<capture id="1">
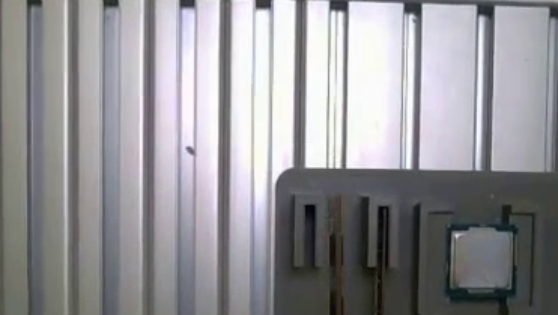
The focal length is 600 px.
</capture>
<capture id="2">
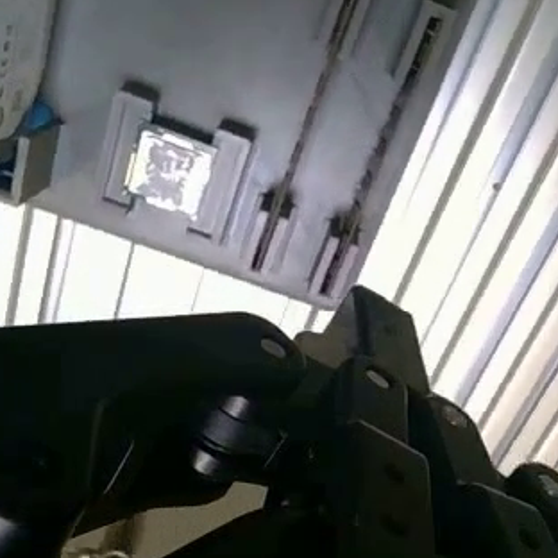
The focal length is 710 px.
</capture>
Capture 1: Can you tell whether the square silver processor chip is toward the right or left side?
right

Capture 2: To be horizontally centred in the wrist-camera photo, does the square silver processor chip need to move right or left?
right

